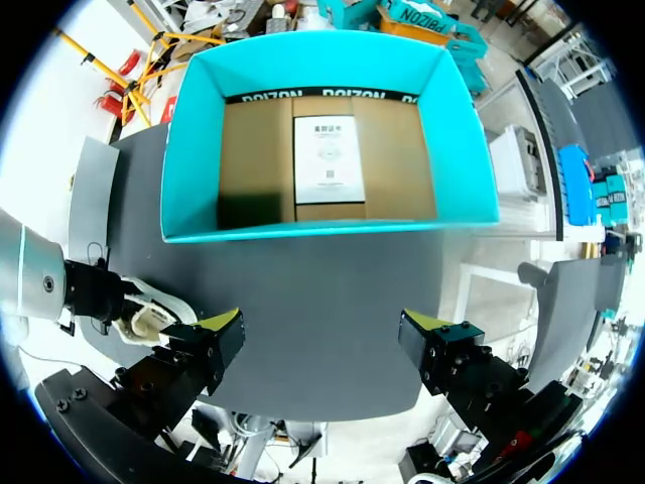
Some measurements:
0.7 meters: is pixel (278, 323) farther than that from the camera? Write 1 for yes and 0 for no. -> 0
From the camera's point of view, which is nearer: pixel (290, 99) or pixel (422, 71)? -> pixel (422, 71)
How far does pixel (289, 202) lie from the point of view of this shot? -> ~0.346 meters
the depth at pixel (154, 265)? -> ~0.344 meters
